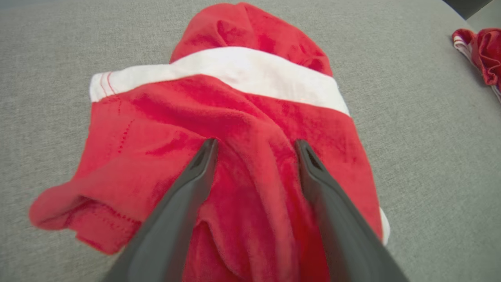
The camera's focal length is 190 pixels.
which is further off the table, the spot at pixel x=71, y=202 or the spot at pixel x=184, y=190 the spot at pixel x=184, y=190
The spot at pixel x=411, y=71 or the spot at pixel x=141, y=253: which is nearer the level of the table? the spot at pixel x=411, y=71
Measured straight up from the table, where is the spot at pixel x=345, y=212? 7.0 cm
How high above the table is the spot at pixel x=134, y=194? 3.6 cm
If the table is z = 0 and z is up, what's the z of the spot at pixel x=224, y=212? 3.0 cm
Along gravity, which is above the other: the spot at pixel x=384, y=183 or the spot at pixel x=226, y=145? the spot at pixel x=226, y=145
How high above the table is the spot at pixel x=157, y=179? 3.7 cm
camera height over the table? 13.4 cm
